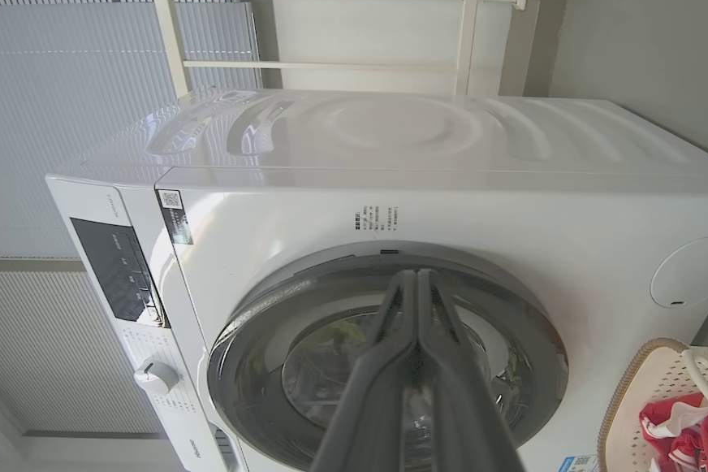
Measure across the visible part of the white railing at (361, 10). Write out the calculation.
Real size: about 75.8 cm
Opposite edges: (157, 10), (476, 10)
Size in the image = 476 - 157 = 319 px
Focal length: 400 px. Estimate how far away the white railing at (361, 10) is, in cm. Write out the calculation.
Depth = focal length * real size / size in the image = 400 * 75.8 / 319 = 95.0 cm
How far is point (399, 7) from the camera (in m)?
0.999
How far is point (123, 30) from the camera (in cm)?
100.9
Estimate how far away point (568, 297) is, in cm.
46.9
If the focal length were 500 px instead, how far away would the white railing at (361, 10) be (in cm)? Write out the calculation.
Depth = focal length * real size / size in the image = 500 * 75.8 / 319 = 118.8 cm
